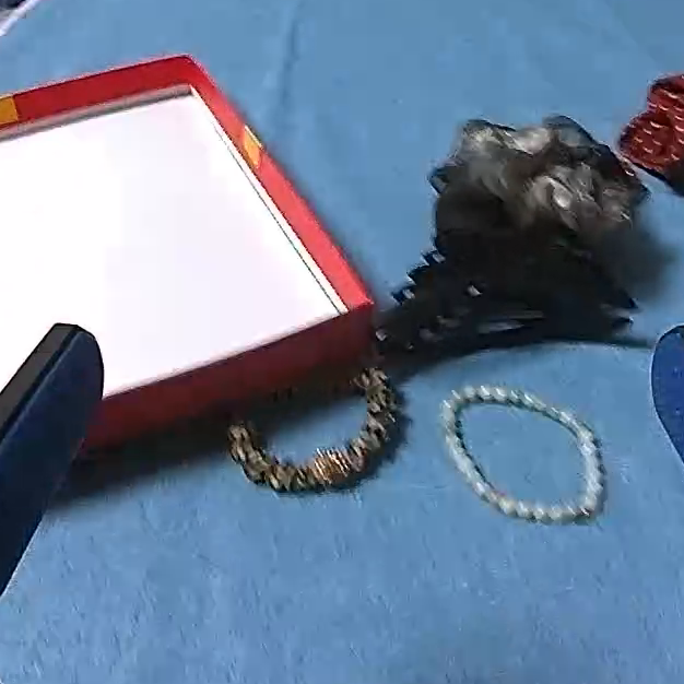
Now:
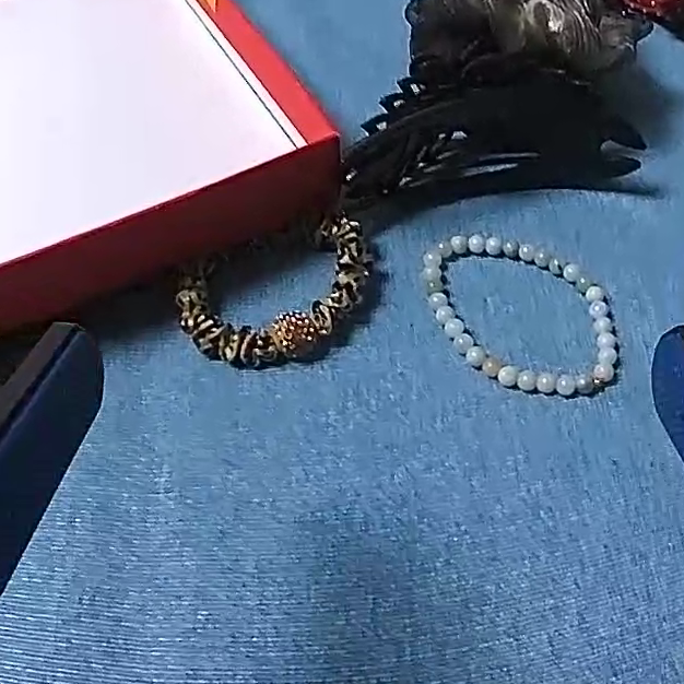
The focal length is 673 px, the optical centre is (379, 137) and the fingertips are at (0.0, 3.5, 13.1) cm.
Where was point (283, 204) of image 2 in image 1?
[322, 359]
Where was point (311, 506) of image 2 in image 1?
[341, 607]
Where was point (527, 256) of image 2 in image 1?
[530, 403]
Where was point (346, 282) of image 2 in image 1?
[376, 427]
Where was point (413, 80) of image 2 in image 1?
[437, 252]
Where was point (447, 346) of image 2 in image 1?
[459, 480]
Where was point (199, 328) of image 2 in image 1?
[248, 459]
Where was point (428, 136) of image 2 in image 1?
[449, 298]
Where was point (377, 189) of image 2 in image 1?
[403, 345]
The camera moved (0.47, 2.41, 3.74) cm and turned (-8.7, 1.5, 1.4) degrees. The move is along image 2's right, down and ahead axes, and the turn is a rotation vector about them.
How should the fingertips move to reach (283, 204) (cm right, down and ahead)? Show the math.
Match in image 1: (322, 359)
Lens distortion: too large to triangulate
Depth ≈ 21.4 cm
Right of the camera = (x - centre x) · depth / focal length = (283 - 379) · 21.4 / 673 = -3.1 cm
Down from the camera = (y - centre y) · depth / focal length = (204 - 137) · 21.4 / 673 = 2.1 cm
From the fingertips = (right, down, depth) - fingertips = (-3.1, 2.1, 21.4) - (0.0, 3.5, 13.1) = (-3.1, -1.4, 8.3) cm
Would the fingertips close on that exact spot? no
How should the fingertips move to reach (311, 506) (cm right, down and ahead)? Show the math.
Match in image 1: (341, 607)
Lens distortion: too large to triangulate
Depth ≈ 15.4 cm
Right of the camera ≈ -1.7 cm
Down from the camera ≈ 9.5 cm
From the fingertips = (right, down, depth) - fingertips = (-1.7, 9.5, 15.4) - (0.0, 3.5, 13.1) = (-1.7, 6.0, 2.3) cm
Would the fingertips close on that exact spot? no
